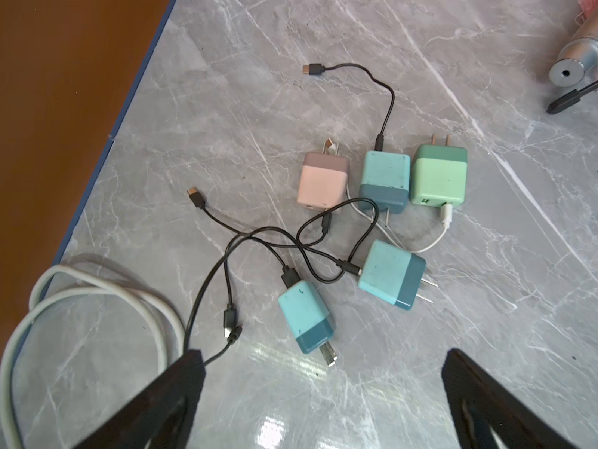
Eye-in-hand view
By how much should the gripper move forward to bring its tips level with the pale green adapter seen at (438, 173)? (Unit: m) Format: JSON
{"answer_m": 0.144}
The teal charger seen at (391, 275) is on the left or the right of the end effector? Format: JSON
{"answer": "right"}
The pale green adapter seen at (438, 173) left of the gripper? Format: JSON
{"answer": false}
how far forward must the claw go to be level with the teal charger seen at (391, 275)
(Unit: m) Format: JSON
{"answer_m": 0.097}
